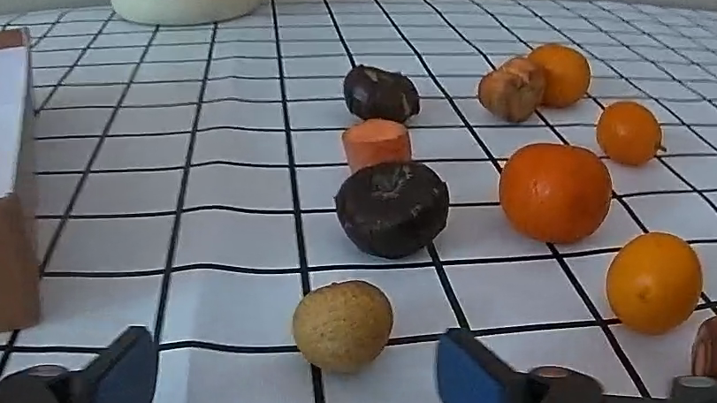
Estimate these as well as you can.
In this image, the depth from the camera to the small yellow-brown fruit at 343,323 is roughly 17.2 centimeters.
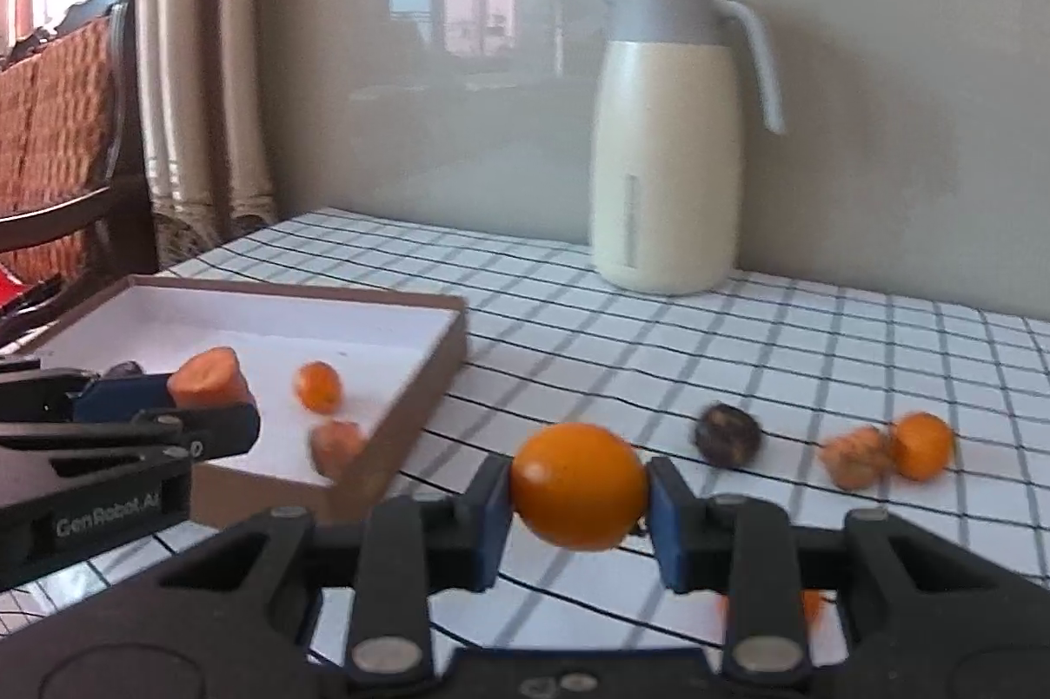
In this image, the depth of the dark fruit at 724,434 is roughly 33.6 centimeters.
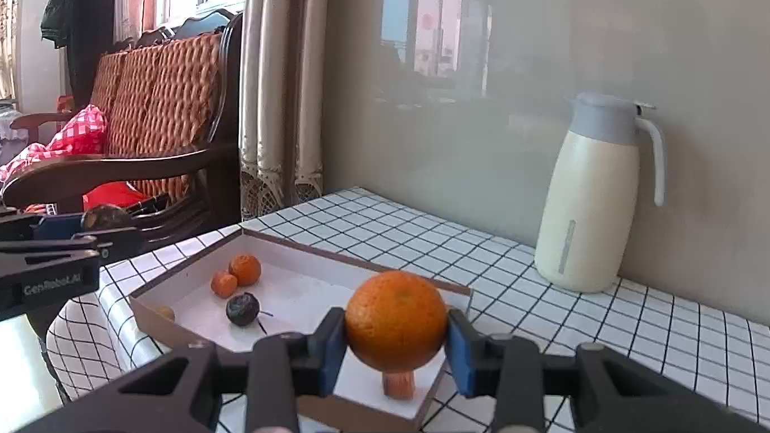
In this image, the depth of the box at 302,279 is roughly 53.2 centimeters.
